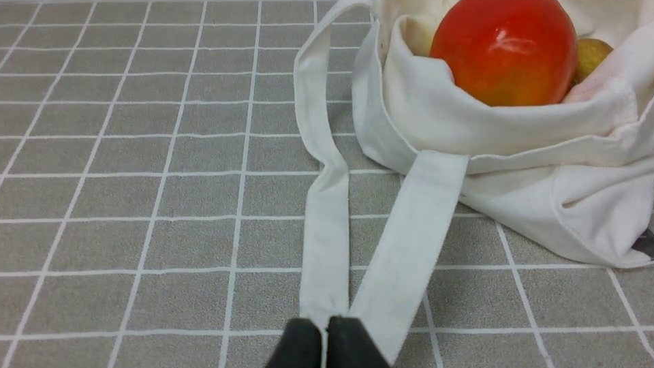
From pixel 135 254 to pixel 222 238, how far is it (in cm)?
4.6

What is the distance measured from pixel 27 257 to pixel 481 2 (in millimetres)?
273

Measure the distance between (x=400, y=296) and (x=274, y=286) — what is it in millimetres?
84

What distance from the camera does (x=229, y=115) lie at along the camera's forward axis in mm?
426

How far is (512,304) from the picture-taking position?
302 millimetres

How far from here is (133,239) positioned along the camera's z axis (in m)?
0.330

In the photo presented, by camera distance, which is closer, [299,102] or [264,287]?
[264,287]

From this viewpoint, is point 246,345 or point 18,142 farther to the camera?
point 18,142

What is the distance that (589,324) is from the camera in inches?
11.54

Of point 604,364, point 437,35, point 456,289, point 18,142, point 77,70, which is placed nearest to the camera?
point 604,364

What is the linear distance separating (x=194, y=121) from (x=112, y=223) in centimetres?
10.7

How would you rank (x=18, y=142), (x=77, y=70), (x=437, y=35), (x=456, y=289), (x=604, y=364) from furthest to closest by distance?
(x=77, y=70)
(x=18, y=142)
(x=437, y=35)
(x=456, y=289)
(x=604, y=364)

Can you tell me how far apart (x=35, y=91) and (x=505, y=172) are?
33.0 cm

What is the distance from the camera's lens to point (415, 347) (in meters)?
0.281

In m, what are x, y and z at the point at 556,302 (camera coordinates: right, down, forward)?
(0.112, 0.058, 0.303)

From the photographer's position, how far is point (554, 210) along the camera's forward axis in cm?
30.4

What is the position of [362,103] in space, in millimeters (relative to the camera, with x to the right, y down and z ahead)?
(21, -49, 379)

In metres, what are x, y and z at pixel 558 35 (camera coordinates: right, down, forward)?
(0.116, -0.074, 0.316)

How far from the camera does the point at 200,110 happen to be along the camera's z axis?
0.430 meters

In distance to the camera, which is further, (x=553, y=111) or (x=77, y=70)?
(x=77, y=70)

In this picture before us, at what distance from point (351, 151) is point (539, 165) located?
0.388 ft

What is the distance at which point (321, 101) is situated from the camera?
38.8 cm

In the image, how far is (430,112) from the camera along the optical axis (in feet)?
1.077
